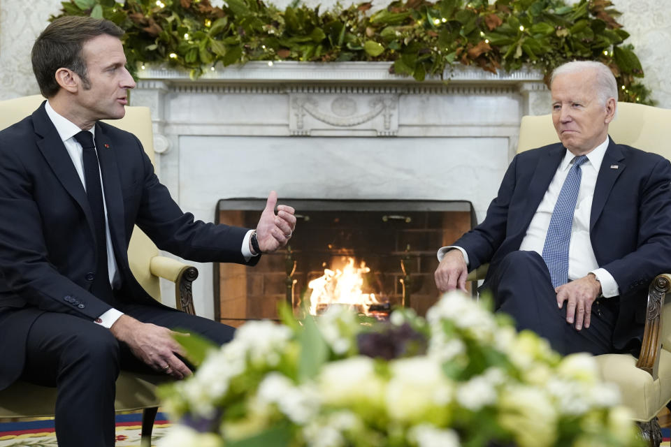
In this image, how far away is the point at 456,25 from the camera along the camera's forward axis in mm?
3236

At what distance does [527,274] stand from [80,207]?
1.16 metres

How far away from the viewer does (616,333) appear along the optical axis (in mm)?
1893

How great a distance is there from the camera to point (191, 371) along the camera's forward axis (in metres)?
1.67

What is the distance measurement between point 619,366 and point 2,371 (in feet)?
4.79

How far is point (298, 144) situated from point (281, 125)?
13 cm

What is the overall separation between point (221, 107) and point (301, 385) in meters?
3.18

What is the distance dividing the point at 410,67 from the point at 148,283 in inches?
65.1

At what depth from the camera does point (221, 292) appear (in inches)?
149

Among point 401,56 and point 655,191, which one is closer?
point 655,191

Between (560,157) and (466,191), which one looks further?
(466,191)

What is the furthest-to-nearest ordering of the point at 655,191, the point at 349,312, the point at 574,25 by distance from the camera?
1. the point at 574,25
2. the point at 655,191
3. the point at 349,312

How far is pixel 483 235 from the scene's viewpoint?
2281 millimetres

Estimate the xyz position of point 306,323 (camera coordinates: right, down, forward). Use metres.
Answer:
(-0.03, 0.10, 0.70)

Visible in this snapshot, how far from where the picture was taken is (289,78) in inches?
134

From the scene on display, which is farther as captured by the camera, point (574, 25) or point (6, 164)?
point (574, 25)

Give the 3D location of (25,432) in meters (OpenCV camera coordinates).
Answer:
(-1.09, 0.74, 2.48)

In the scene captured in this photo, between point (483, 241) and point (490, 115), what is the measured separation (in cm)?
155

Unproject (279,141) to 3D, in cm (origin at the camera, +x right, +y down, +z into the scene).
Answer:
(-29, -43, 369)

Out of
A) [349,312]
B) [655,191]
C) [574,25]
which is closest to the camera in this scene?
[349,312]

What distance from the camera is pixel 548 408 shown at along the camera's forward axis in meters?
0.59

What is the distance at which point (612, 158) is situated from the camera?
217cm

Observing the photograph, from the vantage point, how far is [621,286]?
1850 millimetres
